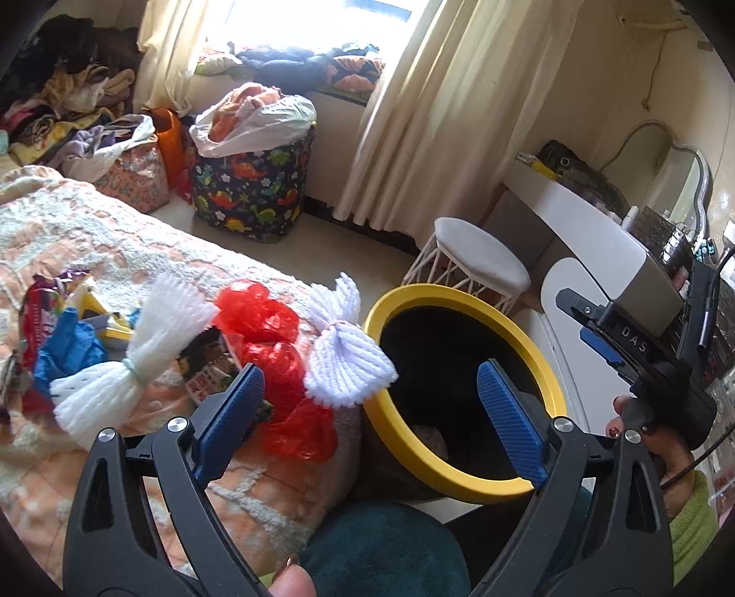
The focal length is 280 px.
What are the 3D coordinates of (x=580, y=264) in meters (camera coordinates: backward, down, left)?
(-0.560, -0.069, -0.536)

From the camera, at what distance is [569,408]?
0.444 m

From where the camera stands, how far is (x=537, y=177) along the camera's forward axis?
0.866 metres

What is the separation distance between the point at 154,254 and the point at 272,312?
16.8cm

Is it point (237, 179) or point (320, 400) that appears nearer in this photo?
point (320, 400)

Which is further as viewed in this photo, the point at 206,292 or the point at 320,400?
the point at 206,292

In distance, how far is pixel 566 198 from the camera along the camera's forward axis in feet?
2.213

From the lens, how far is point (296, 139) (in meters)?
0.899

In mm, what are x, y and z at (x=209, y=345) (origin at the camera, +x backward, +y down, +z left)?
(-161, 34, 103)

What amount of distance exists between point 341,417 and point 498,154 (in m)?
1.219

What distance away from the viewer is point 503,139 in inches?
38.57

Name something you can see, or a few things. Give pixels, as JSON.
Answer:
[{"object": "peach-and-cream blanket", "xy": [92, 239]}, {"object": "blue wrapper", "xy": [65, 354]}]

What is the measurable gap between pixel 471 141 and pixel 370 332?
1088 mm

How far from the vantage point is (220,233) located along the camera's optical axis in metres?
1.075

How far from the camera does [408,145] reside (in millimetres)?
1050

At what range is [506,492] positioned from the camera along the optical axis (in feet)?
0.523

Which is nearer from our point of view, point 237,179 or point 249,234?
point 237,179

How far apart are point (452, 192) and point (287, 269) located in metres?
0.770
